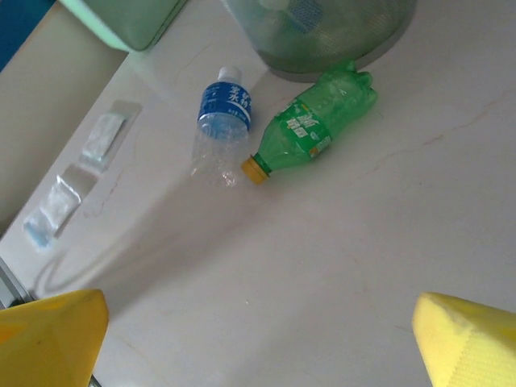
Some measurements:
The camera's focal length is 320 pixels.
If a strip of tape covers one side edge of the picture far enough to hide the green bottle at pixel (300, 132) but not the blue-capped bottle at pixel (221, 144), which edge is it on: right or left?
Right

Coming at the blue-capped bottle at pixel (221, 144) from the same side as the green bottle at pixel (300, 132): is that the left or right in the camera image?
Right

